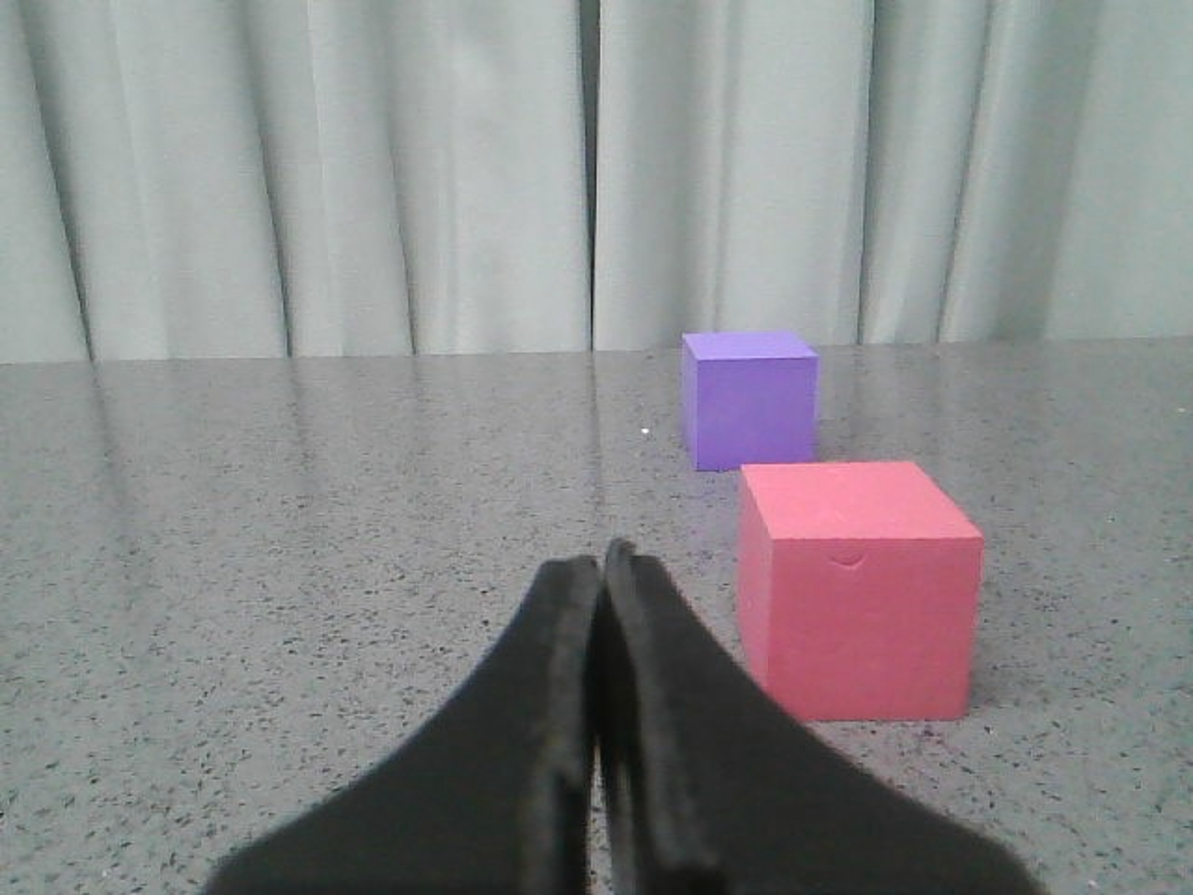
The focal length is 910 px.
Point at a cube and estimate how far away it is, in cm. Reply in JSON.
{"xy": [860, 558], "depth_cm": 25.9}
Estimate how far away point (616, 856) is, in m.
0.094
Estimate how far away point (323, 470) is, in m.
0.489
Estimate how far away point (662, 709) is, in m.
0.080
